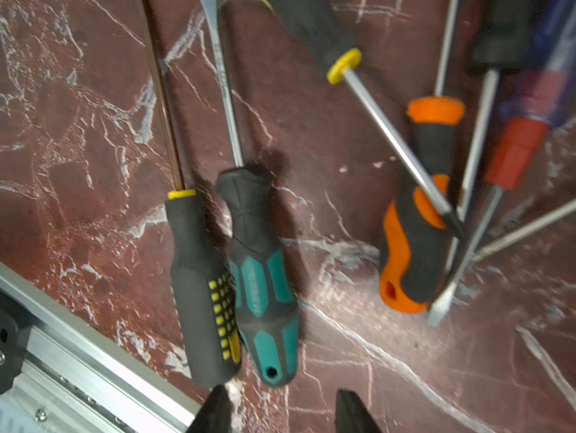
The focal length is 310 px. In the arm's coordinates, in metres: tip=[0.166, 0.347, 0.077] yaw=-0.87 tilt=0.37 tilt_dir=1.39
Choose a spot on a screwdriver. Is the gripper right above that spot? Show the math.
Screwdriver: at (266, 305)
Where the gripper would land: (315, 311)
Gap right in the image ≈ -0.018 m
Gap up in the image ≈ 0.011 m
Image right, in the arm's axes = (cos(yaw), sin(yaw)) = (cos(-0.87), sin(-0.87)) = (0.645, -0.764)
Image up, in the arm's axes = (-sin(yaw), cos(yaw)) = (0.764, 0.645)
Move = gap right * image right + gap up * image up = -0.018 * (0.645, -0.764) + 0.011 * (0.764, 0.645) = (-0.003, 0.021) m
Target = tip + move = (0.166, 0.347) + (-0.003, 0.021) = (0.163, 0.368) m
Distance to move = sqrt((-0.003)^2 + 0.021^2) = 0.021 m
Lined up (within 0.02 m)? 0.021 >= 0.02, so no
